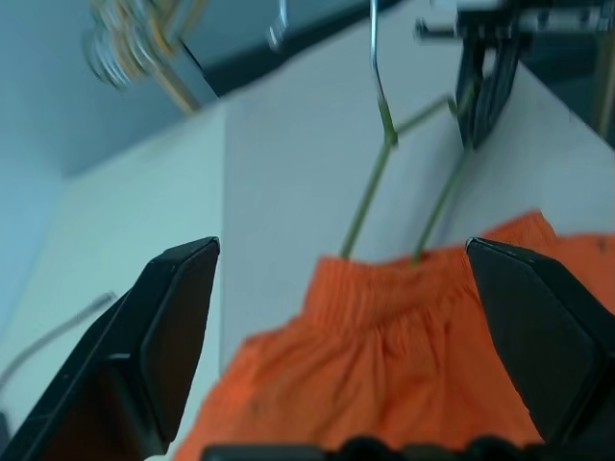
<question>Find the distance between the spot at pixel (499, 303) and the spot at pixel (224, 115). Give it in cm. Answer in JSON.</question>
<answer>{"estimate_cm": 63.1}</answer>
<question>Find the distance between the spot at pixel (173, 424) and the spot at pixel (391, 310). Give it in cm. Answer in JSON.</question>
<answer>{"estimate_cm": 23.1}</answer>
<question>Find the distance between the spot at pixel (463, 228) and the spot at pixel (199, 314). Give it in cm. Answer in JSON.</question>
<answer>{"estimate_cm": 28.5}</answer>
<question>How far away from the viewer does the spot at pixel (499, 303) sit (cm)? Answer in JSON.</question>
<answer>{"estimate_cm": 9.1}</answer>
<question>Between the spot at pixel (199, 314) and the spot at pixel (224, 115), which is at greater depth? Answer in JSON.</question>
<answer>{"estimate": "spot at pixel (224, 115)"}</answer>
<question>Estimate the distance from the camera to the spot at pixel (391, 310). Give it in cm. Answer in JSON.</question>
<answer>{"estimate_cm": 28.4}</answer>
